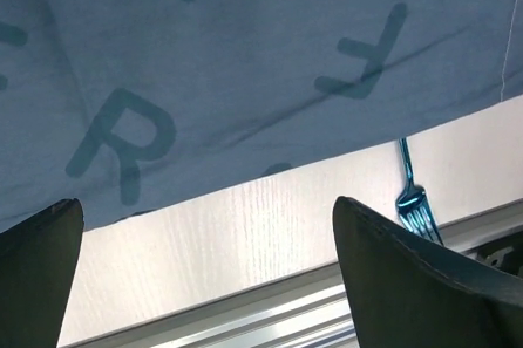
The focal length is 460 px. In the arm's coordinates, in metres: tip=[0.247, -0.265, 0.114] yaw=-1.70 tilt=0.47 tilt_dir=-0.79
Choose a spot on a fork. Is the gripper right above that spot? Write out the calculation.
Fork: at (412, 204)
Where the gripper would land: (149, 97)
Offset right in the picture ≈ 0.189 m
Offset up in the picture ≈ -0.112 m
Picture right, in the arm's axes = (cos(yaw), sin(yaw)) = (cos(-1.70), sin(-1.70)) = (-0.129, -0.992)
Picture up, in the arm's axes = (-sin(yaw), cos(yaw)) = (0.992, -0.129)
Move = offset right · picture right + offset up · picture up = 0.189 · (-0.129, -0.992) + (-0.112) · (0.992, -0.129) = (-0.135, -0.173) m
Target = tip + move = (0.247, -0.265) + (-0.135, -0.173) = (0.112, -0.438) m
Distance to move = √((-0.135)² + (-0.173)²) = 0.219 m
Lined up (within 0.02 m)? 0.219 ≥ 0.02, so no
